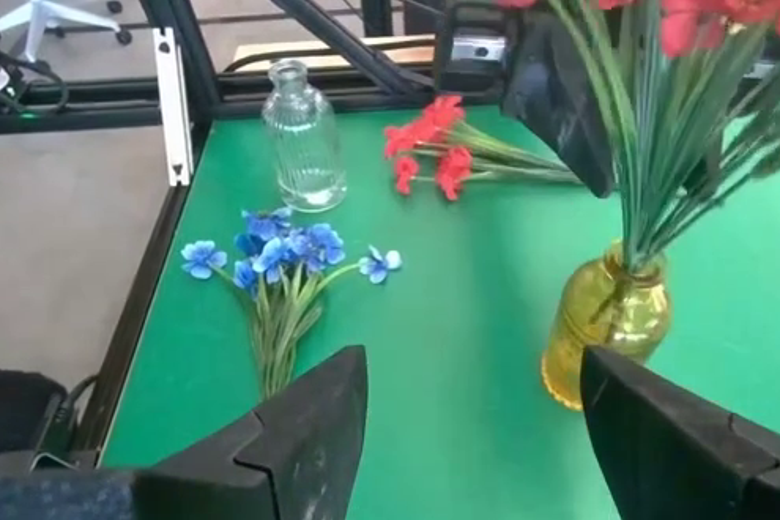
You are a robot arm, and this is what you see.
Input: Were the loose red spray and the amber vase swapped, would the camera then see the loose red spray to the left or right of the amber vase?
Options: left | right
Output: right
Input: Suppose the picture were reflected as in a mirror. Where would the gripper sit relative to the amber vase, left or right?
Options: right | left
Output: right
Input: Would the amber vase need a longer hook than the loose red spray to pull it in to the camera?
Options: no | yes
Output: no
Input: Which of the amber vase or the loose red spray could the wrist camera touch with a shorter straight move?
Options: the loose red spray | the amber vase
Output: the amber vase
